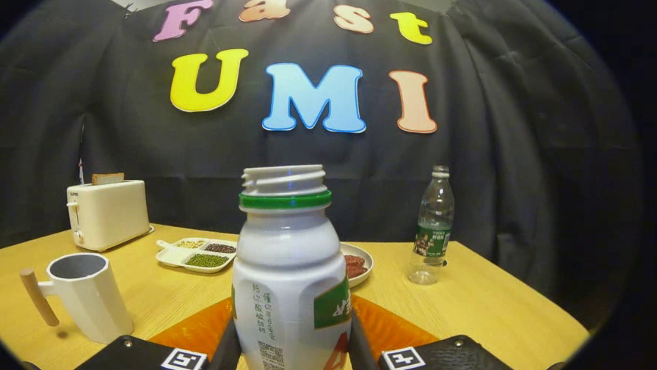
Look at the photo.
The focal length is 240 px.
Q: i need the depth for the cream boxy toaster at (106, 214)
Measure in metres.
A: 0.368 metres or so.
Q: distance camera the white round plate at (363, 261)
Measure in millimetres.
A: Roughly 432 millimetres.
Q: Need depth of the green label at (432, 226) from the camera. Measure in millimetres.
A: 358 millimetres from the camera.
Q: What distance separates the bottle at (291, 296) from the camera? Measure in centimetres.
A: Depth: 8.1 centimetres.
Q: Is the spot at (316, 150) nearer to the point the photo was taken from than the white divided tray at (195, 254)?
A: nope
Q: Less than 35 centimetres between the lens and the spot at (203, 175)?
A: nope
